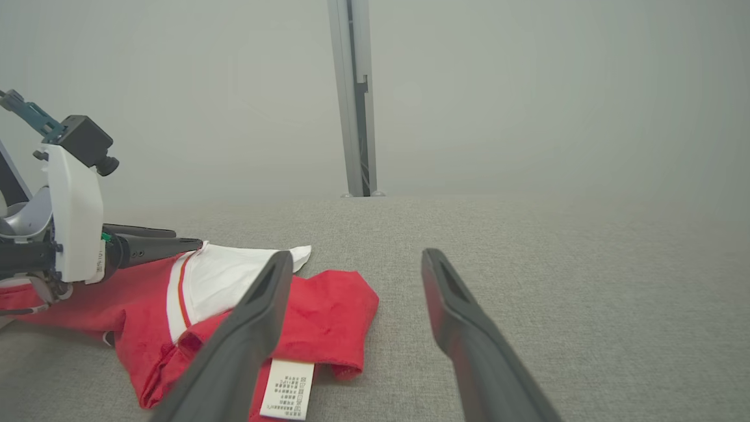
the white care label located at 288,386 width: 2.4 cm
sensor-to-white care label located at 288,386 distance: 17.7 cm
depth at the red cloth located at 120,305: 23.0 cm
